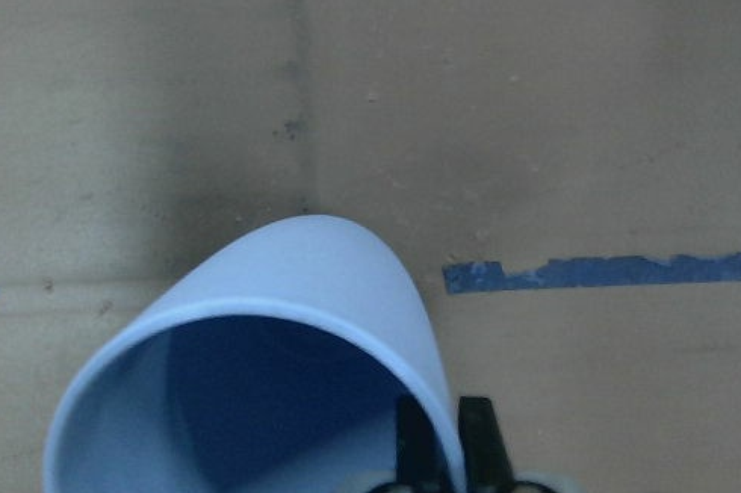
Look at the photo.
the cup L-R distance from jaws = Left 6 centimeters.
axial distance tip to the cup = 4 centimeters.
